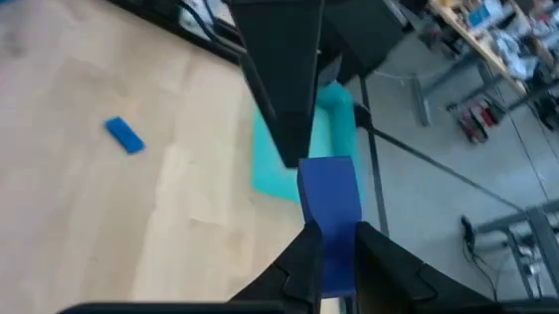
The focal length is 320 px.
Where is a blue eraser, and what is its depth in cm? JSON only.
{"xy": [117, 127], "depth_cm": 40.0}
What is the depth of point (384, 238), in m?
0.090
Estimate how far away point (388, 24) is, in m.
1.828
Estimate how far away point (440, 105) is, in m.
3.461
